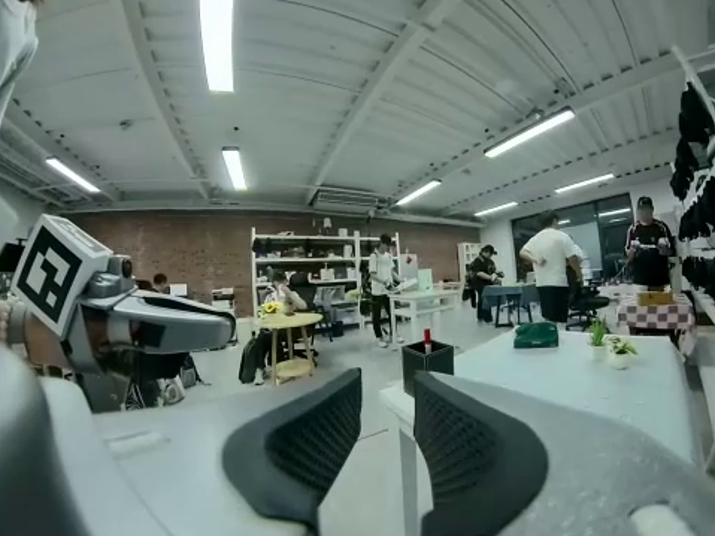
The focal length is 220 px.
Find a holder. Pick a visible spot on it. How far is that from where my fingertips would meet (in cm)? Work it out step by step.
Where the fingertips would meet: at (373, 369), depth ≈ 10.7 cm
Holder: at (427, 365), depth ≈ 44.4 cm
Forward = object depth - fingertip depth = 44.4 - 10.7 = 33.7 cm
Right of the fingertips ≈ 9.1 cm
Down from the fingertips ≈ 15.9 cm
Straight-line distance = sqrt(forward^2 + right^2 + down^2) = sqrt(33.7^2 + 9.1^2 + 15.9^2) = 38.4 cm
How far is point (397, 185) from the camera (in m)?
4.300
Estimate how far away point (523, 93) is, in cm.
159.2
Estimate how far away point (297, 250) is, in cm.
399.8
